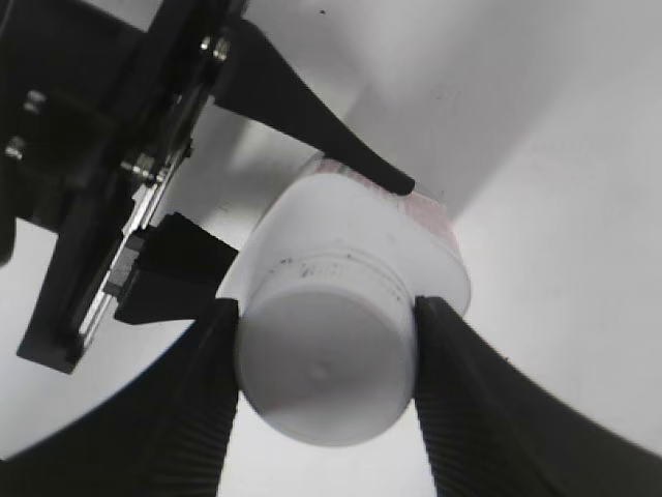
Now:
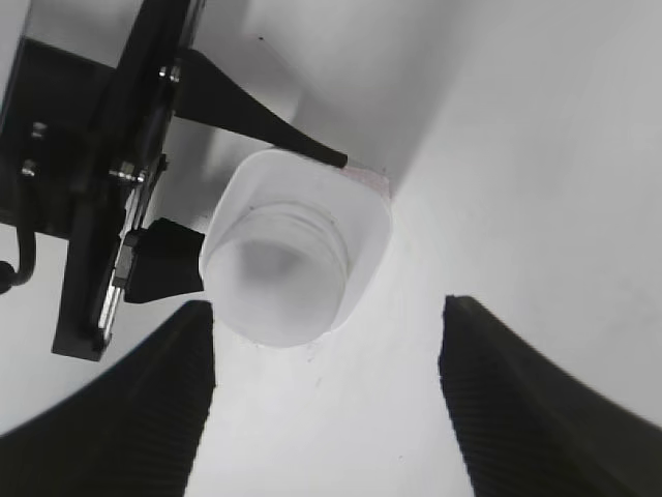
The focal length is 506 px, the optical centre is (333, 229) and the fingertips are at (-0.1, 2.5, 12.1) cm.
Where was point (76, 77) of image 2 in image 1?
[92, 33]
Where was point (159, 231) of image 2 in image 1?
[172, 234]
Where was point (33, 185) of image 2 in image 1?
[20, 172]
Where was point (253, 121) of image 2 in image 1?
[310, 123]
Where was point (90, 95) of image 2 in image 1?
[107, 61]
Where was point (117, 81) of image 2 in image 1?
[145, 47]
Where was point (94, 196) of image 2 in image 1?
[98, 189]
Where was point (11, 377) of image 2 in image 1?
out of view
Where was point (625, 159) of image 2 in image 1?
out of view
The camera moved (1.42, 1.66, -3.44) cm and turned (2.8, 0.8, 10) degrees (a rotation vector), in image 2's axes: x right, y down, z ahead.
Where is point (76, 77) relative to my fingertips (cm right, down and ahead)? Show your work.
Same point in image 1: (92, 33)
Lens distortion: small
Corrected for the turn = (92, 33) rotated by (-2.8, -0.8, -10) degrees = (59, 104)
Shift in y = 104 - 77 = 27 px
Pixels from centre = 104 - 229 = -125 px
Depth = (focal length * move down - pixels from centre * move ahead) / shift = (506 * 1.66 - (-125) * (-3.44)) / 27 = (839.96 - 430) / 27 = 409.96 / 27 = 15.2 cm
Right of the camera = (x - centre x) * depth / focal length = (76 - 333) * 15.2 / 506 = -7.7 cm
Down from the camera = (y - centre y) * depth / focal length = (77 - 229) * 15.2 / 506 = -4.6 cm
From the fingertips = (right, down, depth) - fingertips = (-7.7, -4.6, 15.2) - (-0.1, 2.5, 12.1) = (-7.6, -7.1, 3.1) cm
Would the fingertips close on that exact spot? no
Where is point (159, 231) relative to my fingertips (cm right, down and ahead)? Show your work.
Same point in image 1: (172, 234)
Lens distortion: small
Corrected for the turn = (172, 234) rotated by (-2.8, -0.8, -10) degrees = (169, 287)
Shift in y = 287 - 231 = 56 px
Pixels from centre = 287 - 229 = 58 px
Depth = (focal length * move down - pixels from centre * move ahead) / shift = (506 * 1.66 - 58 * (-3.44)) / 56 = (839.96 - (-199.52)) / 56 = 1039.48 / 56 = 18.6 cm
Right of the camera = (x - centre x) * depth / focal length = (159 - 333) * 18.6 / 506 = -6.4 cm
Down from the camera = (y - centre y) * depth / focal length = (231 - 229) * 18.6 / 506 = 0.1 cm
From the fingertips = (right, down, depth) - fingertips = (-6.4, 0.1, 18.6) - (-0.1, 2.5, 12.1) = (-6.3, -2.4, 6.5) cm
Would the fingertips close on that exact spot? no
